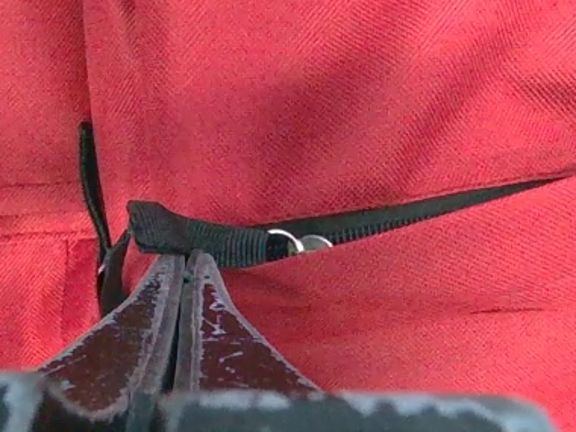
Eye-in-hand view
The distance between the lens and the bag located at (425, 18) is 18 cm.
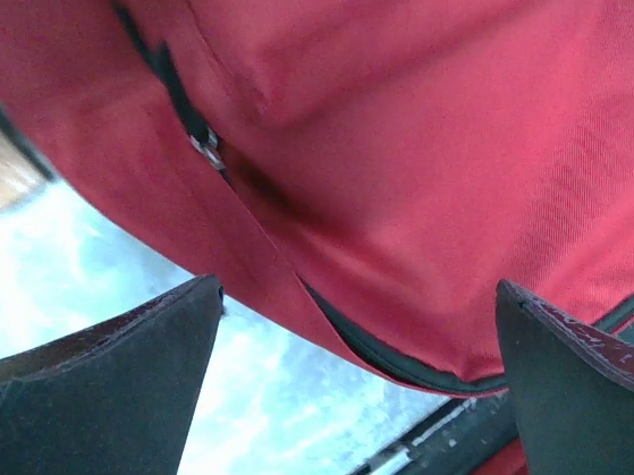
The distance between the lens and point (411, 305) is 23 cm.
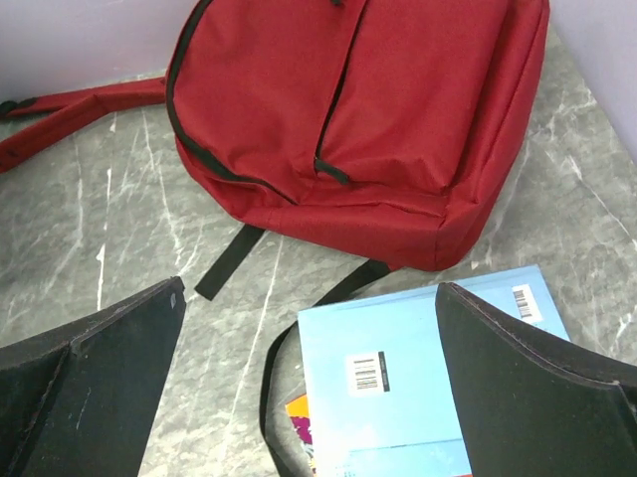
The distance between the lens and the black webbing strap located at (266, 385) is 41 cm.
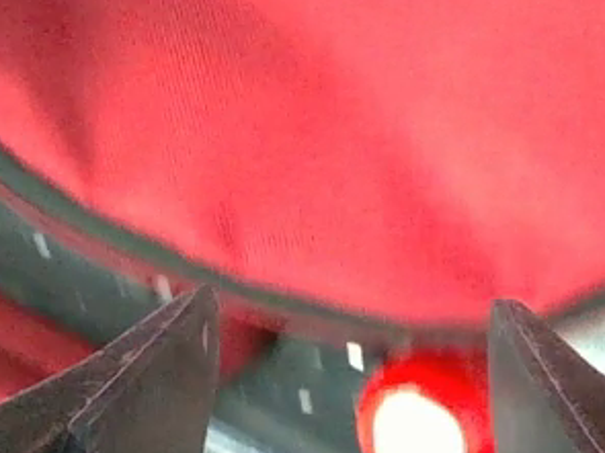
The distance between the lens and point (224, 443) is 35 cm.
